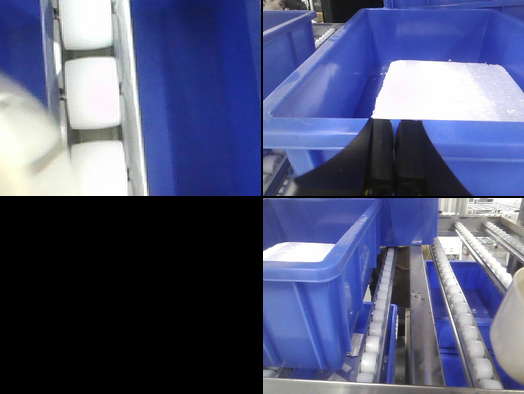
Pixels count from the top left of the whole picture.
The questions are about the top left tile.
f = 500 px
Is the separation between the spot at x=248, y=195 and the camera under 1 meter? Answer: Yes
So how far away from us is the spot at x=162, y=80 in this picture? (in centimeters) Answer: 75.4 centimeters
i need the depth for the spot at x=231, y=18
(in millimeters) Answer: 656 millimeters
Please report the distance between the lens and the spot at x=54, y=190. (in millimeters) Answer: 146 millimeters
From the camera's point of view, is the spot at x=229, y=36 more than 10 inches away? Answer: Yes
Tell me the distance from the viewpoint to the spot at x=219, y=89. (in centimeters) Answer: 72.9 centimeters
